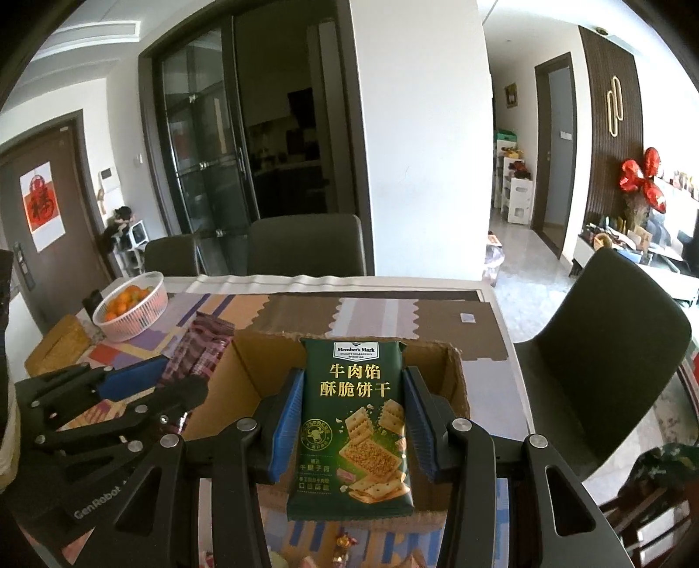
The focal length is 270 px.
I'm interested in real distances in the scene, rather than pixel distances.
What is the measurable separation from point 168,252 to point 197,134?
1093 mm

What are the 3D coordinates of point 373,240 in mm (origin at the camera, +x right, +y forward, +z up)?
(104, 1371, 313)

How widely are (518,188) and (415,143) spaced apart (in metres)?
2.420

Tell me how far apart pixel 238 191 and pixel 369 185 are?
2.845ft

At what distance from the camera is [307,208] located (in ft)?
10.469

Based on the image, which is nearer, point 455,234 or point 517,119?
point 455,234

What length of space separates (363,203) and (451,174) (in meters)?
0.456

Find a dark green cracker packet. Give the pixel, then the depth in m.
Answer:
(354,428), 0.101 m

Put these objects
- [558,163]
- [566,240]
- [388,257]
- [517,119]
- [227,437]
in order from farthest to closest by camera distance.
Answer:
[517,119] → [558,163] → [566,240] → [388,257] → [227,437]

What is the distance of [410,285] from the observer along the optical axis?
0.587 m

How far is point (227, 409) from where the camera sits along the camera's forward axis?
0.828 feet

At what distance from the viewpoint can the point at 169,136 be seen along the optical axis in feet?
4.243

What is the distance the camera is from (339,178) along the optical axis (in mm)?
1405

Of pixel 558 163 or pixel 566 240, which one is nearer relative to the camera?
pixel 566 240

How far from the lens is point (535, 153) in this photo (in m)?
2.305

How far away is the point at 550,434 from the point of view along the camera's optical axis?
17.14 inches

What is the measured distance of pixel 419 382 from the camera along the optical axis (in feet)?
0.334

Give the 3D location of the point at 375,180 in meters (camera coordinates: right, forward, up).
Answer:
(0.104, 1.188, 0.570)
